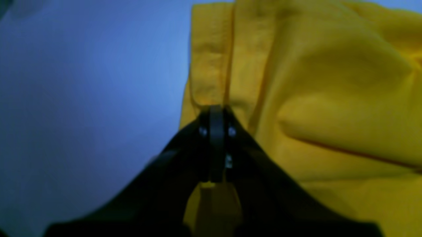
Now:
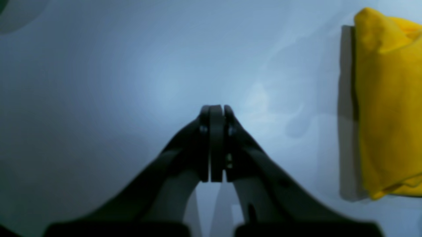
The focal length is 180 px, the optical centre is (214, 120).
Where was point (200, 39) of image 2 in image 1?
out of view
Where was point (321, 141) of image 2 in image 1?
out of view
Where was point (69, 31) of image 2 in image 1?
out of view
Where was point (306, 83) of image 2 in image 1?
out of view
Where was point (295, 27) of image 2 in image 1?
out of view
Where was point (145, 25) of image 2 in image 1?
out of view
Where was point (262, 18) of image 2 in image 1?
out of view
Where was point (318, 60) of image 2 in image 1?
out of view
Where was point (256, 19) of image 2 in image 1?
out of view
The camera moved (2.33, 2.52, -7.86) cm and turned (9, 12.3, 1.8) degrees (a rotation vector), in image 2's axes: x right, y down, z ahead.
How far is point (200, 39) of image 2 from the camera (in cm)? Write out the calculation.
Same point in image 1: out of view, so can't triangulate
Estimated depth: about 21.3 cm
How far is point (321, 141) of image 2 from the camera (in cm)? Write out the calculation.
Same point in image 1: out of view, so can't triangulate
Estimated depth: about 20.1 cm
